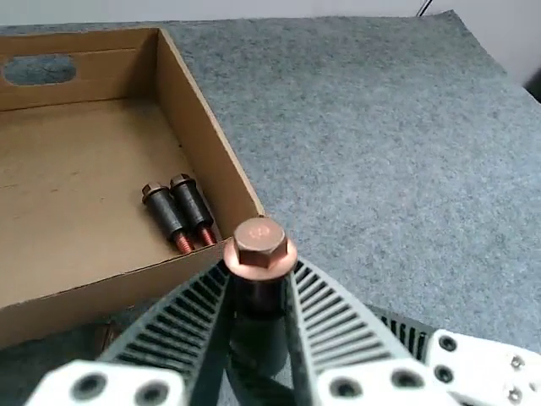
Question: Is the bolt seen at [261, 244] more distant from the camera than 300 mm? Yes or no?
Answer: no

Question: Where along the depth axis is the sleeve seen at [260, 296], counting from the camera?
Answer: 110 mm

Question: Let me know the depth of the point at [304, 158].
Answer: 365 mm

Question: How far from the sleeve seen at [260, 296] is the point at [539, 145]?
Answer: 514 mm

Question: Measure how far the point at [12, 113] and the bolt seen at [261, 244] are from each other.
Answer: 296 mm

